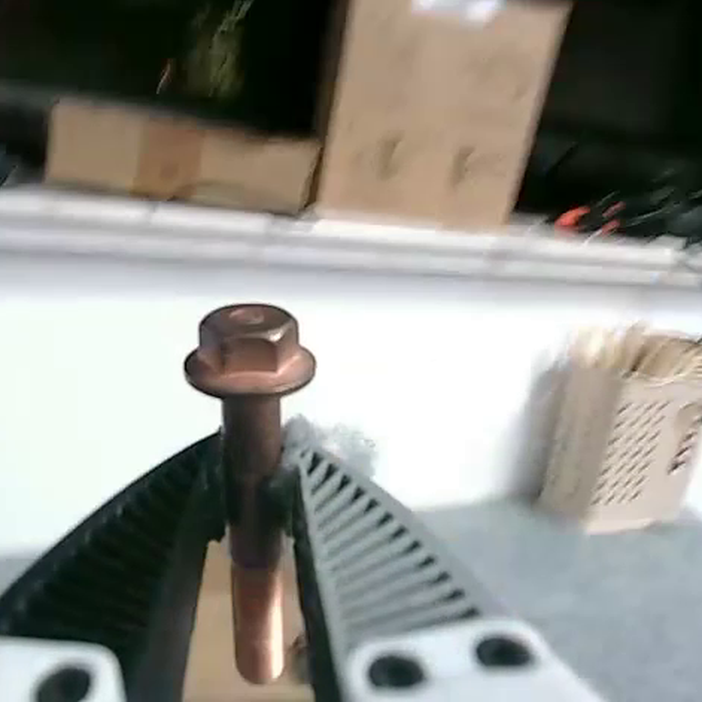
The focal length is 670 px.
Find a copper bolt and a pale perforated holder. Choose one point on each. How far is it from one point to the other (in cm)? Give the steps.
Copper bolt: at (251, 435), depth ≈ 11.7 cm
Pale perforated holder: at (629, 431), depth ≈ 59.8 cm
Difference in the image plane ≈ 32.9 cm
Depth difference = 59.8 - 11.7 = 48.1 cm
Straight-line distance = sqrt(difference in the image plane^2 + depth difference^2) = sqrt(32.9^2 + 48.1^2) = 58.3 cm
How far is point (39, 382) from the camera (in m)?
0.484
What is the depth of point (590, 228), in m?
0.577
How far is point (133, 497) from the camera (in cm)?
10.8
